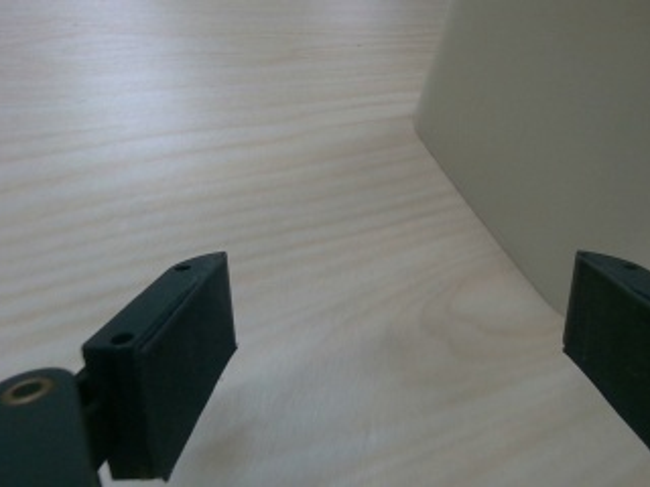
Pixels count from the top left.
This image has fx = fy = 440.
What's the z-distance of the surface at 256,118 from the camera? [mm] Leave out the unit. 201
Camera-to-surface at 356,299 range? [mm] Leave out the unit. 155
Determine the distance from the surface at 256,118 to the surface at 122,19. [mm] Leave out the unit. 92
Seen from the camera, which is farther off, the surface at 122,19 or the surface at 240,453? surface at 122,19
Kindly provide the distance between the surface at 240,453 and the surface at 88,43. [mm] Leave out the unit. 193
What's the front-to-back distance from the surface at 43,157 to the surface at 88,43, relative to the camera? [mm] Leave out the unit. 41
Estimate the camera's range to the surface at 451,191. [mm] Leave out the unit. 194
